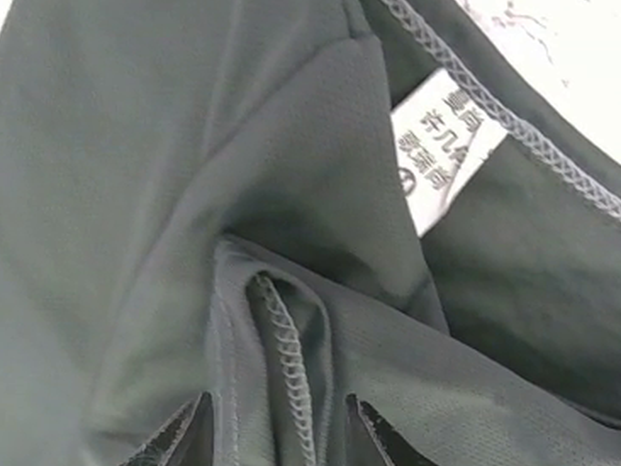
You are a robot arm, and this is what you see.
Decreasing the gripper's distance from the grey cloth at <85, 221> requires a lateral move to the left.
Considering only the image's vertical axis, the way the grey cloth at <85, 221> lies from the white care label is down.
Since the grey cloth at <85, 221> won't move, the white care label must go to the left in the image to meet it.
